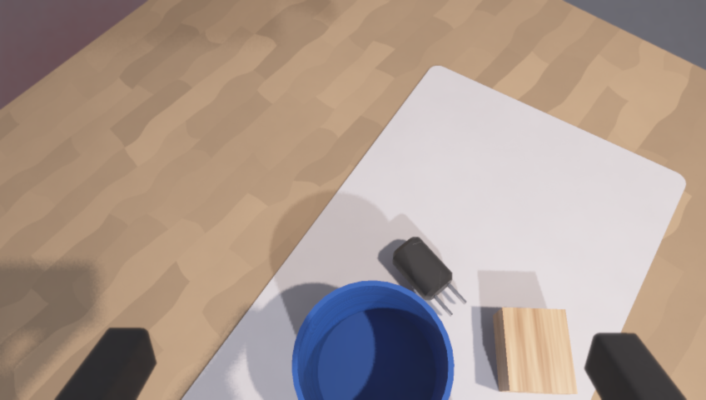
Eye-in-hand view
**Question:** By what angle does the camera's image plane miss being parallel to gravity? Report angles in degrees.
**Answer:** 65

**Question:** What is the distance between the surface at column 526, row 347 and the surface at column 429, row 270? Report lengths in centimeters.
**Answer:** 7.5

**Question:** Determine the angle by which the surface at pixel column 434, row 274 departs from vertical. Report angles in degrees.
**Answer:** 90

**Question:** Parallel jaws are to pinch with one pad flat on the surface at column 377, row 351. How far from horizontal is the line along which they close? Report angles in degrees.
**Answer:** 90

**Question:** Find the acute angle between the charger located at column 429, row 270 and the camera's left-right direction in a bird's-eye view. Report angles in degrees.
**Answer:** 52

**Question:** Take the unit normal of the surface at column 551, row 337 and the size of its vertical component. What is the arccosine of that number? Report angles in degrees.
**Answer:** 0

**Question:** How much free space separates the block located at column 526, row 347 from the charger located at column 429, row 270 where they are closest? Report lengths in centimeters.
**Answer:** 2.1

